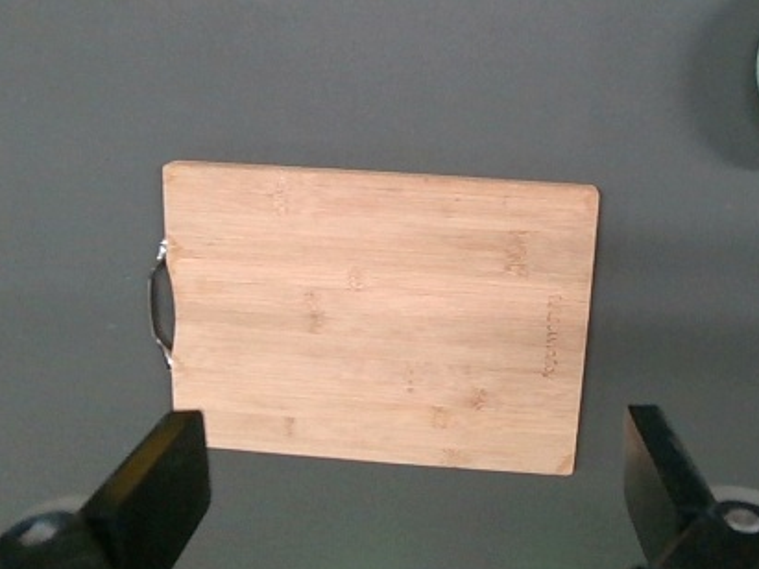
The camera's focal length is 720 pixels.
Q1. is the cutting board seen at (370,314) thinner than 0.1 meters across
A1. No

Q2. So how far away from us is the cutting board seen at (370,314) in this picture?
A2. 55.9 centimeters

